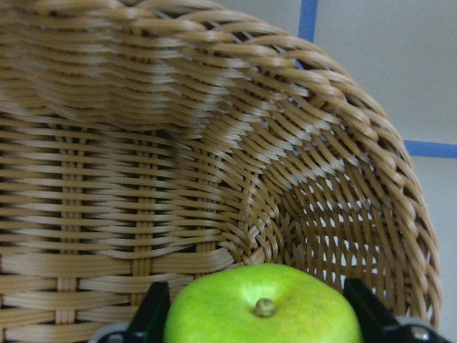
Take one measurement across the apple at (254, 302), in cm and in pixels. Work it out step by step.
Real size ≈ 7.0 cm
Edge pixels: (172, 302), (348, 302)
Size in pixels = 348 − 172 = 176 px
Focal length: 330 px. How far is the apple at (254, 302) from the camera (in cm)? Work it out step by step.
Depth = focal length × real size ÷ size in pixels = 330 × 7.0 ÷ 176 = 13.1 cm
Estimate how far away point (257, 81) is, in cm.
13.1
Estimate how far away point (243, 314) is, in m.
0.123
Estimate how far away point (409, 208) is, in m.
0.144
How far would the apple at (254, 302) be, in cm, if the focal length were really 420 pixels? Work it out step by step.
Depth = focal length × real size ÷ size in pixels = 420 × 7.0 ÷ 176 = 16.7 cm
